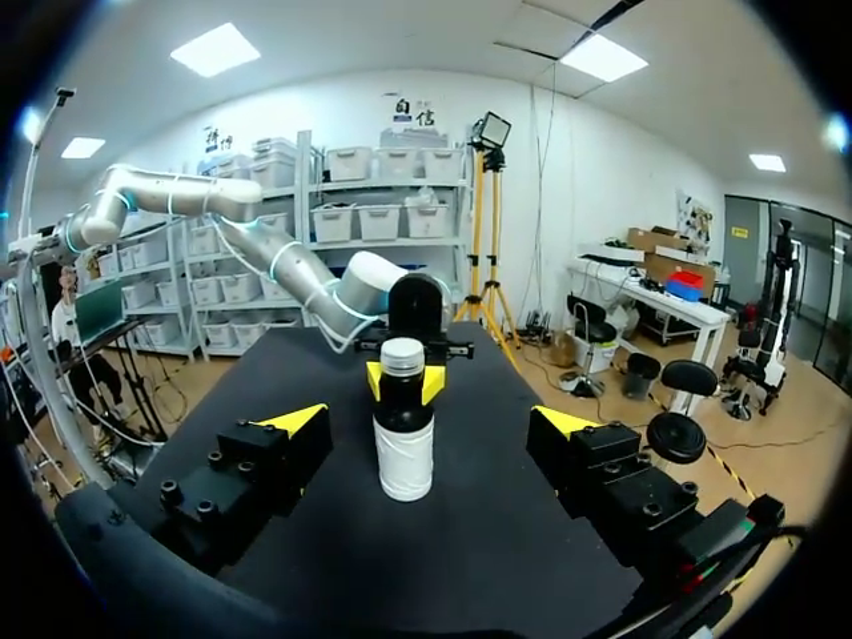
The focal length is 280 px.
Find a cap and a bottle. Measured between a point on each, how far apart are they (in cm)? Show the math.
Cap: at (404, 360), depth: about 23.9 cm
Bottle: at (404, 422), depth: about 24.7 cm
Difference in the image plane: about 6.1 cm
Depth difference = 24.7 - 23.9 = 0.8 cm
Total distance = sqrt(difference in the image plane^2 + depth difference^2) = sqrt(6.1^2 + 0.8^2) = 6.2 cm
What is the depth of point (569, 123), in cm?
193.8
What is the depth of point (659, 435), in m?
0.758
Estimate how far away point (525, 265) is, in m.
2.328
